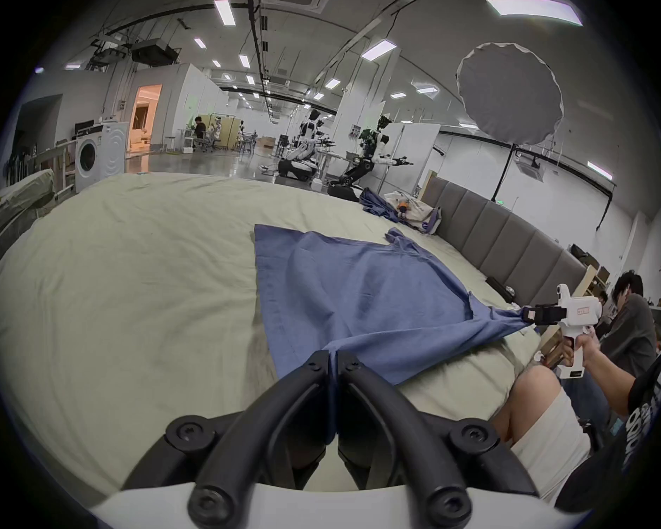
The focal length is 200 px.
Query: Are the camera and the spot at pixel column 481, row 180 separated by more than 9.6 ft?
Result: yes
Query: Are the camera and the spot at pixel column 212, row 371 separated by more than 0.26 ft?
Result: yes
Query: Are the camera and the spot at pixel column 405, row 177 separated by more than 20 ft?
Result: no
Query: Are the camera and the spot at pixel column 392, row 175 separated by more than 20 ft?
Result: no
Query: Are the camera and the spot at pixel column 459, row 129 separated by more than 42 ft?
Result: no
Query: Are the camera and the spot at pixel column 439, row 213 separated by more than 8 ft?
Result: no
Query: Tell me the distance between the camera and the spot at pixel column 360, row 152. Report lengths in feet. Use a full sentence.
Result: Looking through the camera, the spot at pixel column 360, row 152 is about 9.2 ft away.
